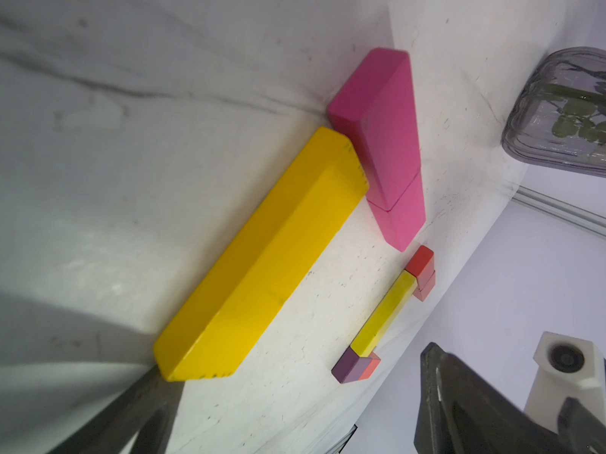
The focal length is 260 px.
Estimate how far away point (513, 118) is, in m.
0.253
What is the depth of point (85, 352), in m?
0.069
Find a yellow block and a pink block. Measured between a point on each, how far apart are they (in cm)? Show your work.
Yellow block: at (214, 330), depth ~ 8.1 cm
Pink block: at (371, 111), depth ~ 8.1 cm
Gap across the image ~ 8.2 cm
Depth gap = 8.1 - 8.1 = 0.0 cm
Straight-line distance = sqrt(gap across the image**2 + depth gap**2) = sqrt(8.2**2 + 0.0**2) = 8.2 cm
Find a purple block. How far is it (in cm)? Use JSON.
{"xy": [351, 366], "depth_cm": 23.9}
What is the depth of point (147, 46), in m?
0.049
